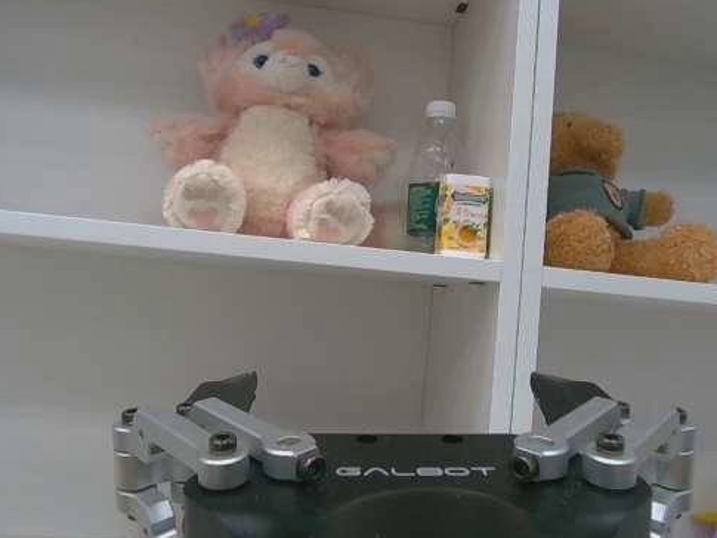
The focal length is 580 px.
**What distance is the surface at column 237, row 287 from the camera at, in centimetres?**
approximately 70 centimetres

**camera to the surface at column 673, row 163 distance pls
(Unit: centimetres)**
approximately 78 centimetres

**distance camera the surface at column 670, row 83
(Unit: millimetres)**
approximately 784 millimetres

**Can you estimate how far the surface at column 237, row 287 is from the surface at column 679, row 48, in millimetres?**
approximately 652 millimetres

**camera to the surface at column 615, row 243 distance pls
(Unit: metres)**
approximately 0.63 metres

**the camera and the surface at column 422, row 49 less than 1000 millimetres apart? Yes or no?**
yes

